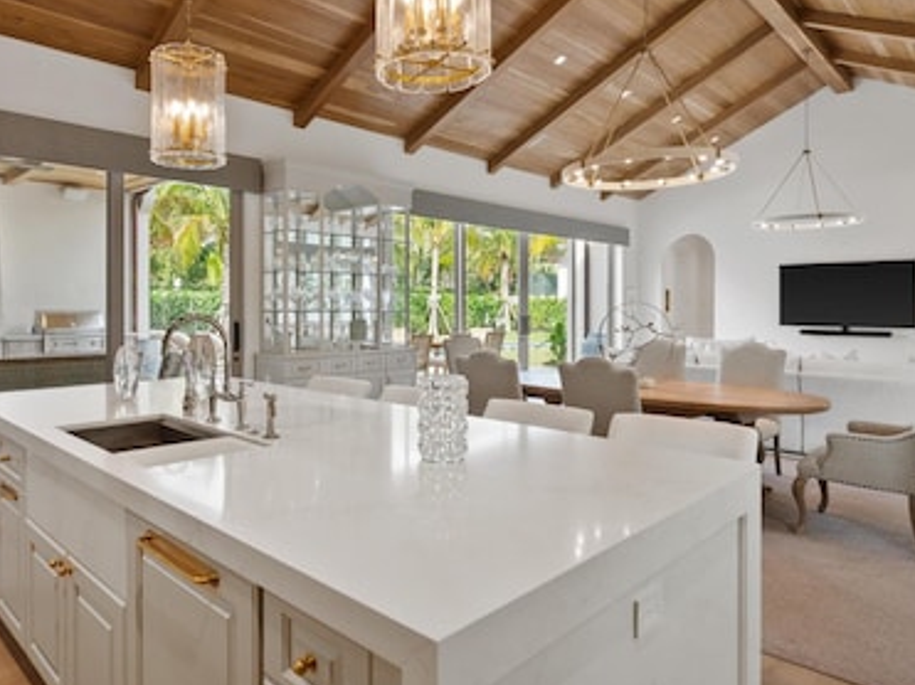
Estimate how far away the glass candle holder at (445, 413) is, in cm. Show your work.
Opposite edges: (442, 373), (442, 464)
Actual size ≈ 23.3 cm
Size in pixels = 464 − 373 = 91 px
Focal length ≈ 690 px
Distance = focal length × actual size ÷ size in pixels = 690 × 23.3 ÷ 91 = 176.7 cm
